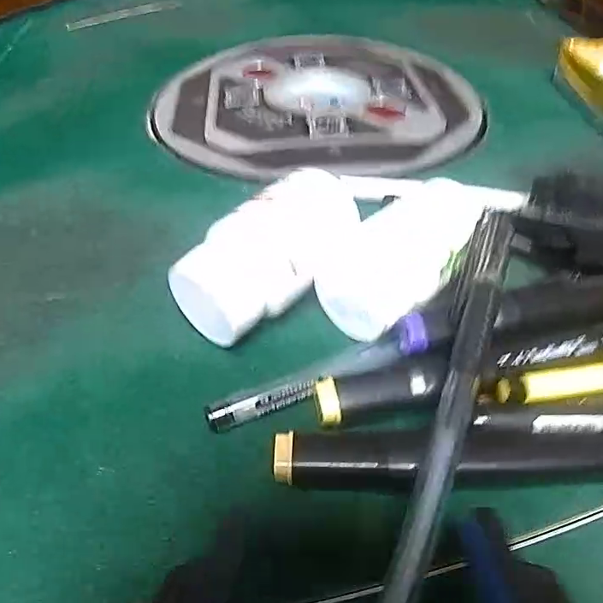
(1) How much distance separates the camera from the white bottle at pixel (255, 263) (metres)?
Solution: Its depth is about 0.152 metres.
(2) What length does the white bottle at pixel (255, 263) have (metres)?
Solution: 0.069 metres or so.
